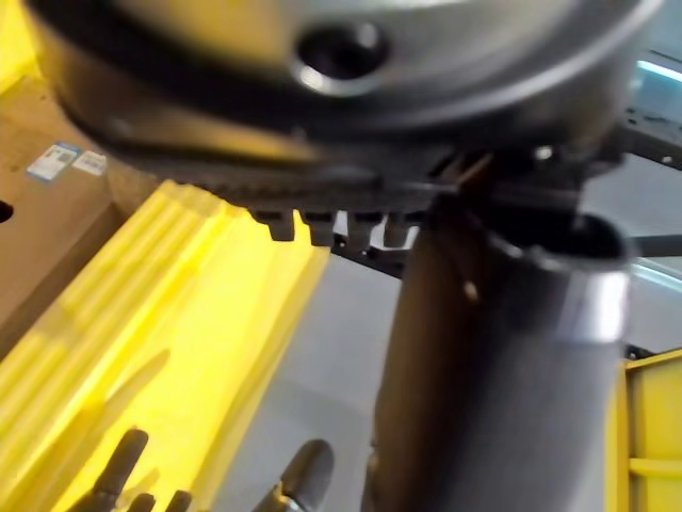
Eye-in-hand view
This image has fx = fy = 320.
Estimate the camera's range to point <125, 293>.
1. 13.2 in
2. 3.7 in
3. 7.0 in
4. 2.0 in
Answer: 3
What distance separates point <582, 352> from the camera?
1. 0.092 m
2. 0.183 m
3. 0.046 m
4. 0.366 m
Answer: 3
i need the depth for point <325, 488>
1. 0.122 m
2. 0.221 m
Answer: 1
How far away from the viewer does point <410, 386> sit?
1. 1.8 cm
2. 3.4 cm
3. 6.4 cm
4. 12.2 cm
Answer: 3
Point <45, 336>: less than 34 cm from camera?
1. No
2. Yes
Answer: 2
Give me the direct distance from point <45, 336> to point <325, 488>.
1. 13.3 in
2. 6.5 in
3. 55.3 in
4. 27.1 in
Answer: 2
